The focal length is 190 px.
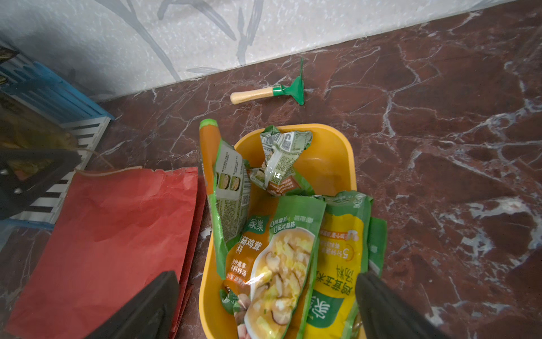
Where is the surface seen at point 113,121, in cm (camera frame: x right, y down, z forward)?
(-42.5, -13.1, 53.6)

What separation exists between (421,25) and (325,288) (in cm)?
46.2

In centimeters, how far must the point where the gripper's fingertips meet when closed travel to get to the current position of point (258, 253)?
13.6

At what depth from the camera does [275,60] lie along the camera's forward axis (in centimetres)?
43.7

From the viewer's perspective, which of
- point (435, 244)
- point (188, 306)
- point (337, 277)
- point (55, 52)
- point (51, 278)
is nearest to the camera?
point (337, 277)

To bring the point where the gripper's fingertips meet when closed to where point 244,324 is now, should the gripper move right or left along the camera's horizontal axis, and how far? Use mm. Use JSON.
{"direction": "left", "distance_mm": 20}

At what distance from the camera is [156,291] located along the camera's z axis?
0.079 meters

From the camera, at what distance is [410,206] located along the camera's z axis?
240 millimetres

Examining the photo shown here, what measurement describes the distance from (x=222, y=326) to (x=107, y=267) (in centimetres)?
23.7

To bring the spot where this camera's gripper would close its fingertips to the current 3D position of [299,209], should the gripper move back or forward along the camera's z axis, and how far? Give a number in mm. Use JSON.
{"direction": "forward", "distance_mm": 111}

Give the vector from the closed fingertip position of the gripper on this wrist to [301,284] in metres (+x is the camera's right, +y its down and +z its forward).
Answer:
(0.032, 0.044, 0.074)

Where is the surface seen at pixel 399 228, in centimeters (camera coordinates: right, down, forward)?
(16.6, 6.6, 23.4)

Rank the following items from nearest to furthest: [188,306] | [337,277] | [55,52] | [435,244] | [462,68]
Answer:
[337,277]
[435,244]
[188,306]
[462,68]
[55,52]

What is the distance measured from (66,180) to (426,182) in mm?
719

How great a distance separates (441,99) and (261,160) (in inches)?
11.11

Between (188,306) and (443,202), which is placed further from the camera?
(188,306)

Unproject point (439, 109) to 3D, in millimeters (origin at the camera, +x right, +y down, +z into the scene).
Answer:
(258, -84, 279)

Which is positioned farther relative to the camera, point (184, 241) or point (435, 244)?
point (184, 241)

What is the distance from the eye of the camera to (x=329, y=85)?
0.359 metres

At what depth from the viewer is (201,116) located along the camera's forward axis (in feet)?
1.415

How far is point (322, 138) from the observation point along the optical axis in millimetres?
261

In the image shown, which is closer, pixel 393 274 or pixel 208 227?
pixel 393 274

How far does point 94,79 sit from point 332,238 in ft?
2.519

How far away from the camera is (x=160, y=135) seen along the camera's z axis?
0.447 meters

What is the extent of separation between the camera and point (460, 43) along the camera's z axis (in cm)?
31.4

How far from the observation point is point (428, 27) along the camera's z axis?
34.6 cm

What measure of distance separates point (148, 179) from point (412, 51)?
0.508 meters
